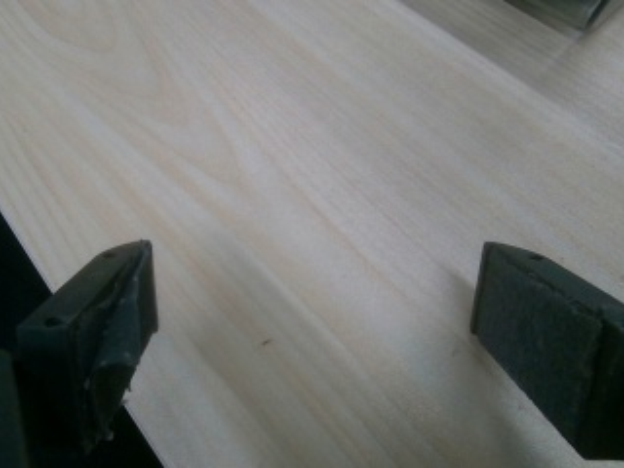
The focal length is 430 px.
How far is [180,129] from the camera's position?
13.2 cm

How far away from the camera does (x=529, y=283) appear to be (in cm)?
7.6

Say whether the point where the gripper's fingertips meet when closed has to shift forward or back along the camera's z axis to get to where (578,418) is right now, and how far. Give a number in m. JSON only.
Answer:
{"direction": "back", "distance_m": 0.045}

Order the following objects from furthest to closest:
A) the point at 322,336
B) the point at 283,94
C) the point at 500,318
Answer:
the point at 283,94 → the point at 322,336 → the point at 500,318

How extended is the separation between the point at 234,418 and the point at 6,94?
138mm

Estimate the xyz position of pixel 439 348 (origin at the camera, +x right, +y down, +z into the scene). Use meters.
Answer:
(0.031, 0.028, 0.107)

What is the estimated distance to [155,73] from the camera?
141 millimetres

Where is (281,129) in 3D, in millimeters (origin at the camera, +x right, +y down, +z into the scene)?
(-10, -32, 130)

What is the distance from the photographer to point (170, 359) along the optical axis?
0.109 meters

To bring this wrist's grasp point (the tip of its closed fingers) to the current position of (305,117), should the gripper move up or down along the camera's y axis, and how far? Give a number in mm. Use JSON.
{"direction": "up", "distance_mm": 42}

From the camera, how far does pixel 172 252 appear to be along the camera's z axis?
0.390 ft

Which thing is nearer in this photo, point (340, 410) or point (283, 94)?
point (340, 410)

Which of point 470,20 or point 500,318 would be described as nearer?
point 500,318

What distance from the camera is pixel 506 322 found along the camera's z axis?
0.082m

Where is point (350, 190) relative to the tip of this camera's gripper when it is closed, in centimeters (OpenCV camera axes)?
(1.2, -1.9, 0.9)

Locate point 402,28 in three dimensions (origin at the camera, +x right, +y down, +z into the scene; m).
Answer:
(0.029, -0.067, 0.140)

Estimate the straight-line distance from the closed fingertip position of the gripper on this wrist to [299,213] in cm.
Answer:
1.5

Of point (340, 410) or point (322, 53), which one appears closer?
point (340, 410)

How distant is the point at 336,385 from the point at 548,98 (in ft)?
0.332

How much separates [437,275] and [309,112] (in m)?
0.062

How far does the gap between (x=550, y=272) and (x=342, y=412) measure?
5.7cm

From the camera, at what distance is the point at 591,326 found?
0.065 meters

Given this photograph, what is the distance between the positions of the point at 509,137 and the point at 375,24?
0.186ft

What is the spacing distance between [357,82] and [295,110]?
2.1 cm

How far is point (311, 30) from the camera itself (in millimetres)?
142

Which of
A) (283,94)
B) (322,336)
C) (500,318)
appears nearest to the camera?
(500,318)

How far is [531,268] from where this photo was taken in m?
0.078
